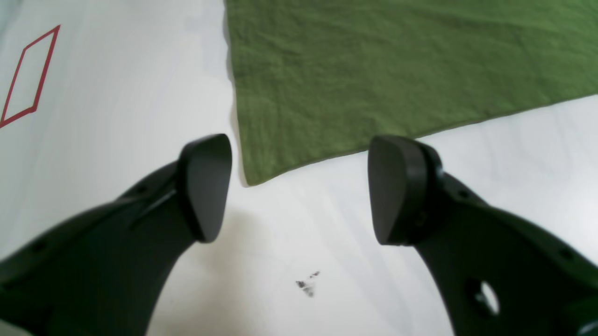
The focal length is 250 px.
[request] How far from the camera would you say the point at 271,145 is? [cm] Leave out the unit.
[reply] 22.3
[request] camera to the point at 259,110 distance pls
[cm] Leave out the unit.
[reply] 23.9
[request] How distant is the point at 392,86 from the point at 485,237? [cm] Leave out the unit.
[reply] 18.4
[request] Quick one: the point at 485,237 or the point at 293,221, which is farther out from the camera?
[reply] point at 293,221
